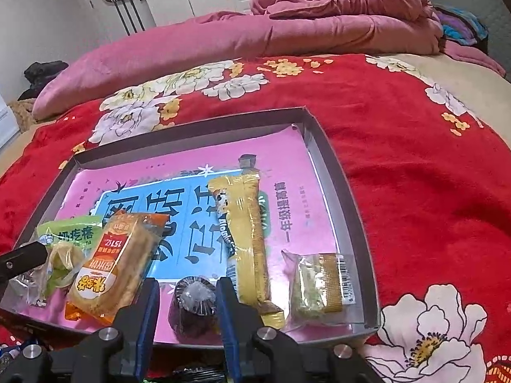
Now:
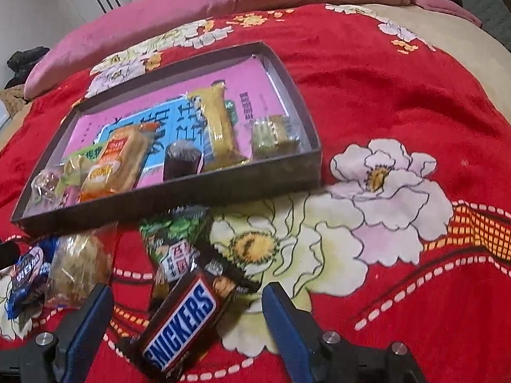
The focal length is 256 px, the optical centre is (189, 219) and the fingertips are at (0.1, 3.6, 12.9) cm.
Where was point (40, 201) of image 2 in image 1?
[21, 296]
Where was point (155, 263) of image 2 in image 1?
out of view
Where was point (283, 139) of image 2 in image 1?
[334, 303]
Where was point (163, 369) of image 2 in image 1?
out of view
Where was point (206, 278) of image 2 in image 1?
out of view
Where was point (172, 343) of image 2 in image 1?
out of view
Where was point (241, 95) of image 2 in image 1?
[276, 187]
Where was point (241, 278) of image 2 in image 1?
out of view
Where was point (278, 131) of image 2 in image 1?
[329, 287]
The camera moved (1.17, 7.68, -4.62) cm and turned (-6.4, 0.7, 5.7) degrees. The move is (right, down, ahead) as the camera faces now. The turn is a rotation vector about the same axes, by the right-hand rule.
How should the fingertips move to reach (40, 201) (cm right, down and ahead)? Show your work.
Same point in image 1: (21, 296)
Lens distortion: too large to triangulate
Estimated depth: about 23.7 cm
Right of the camera: about -15.7 cm
Down from the camera: about -1.9 cm
From the fingertips = (right, down, depth) - fingertips = (-15.7, -1.9, 23.7) - (0.1, 3.6, 12.9) = (-15.8, -5.5, 10.8) cm
If I closed now, would that point be between the fingertips? no
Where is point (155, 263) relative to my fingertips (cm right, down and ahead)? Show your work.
Same point in image 1: out of view, so can't triangulate
Estimated depth: about 15.9 cm
Right of the camera = (x - centre x) * depth / focal length = (155 - 189) * 15.9 / 256 = -2.1 cm
Down from the camera = (y - centre y) * depth / focal length = (263 - 219) * 15.9 / 256 = 2.7 cm
From the fingertips = (right, down, depth) - fingertips = (-2.1, 2.7, 15.9) - (0.1, 3.6, 12.9) = (-2.2, -0.9, 3.0) cm
If I closed now, would that point be between the fingertips? no
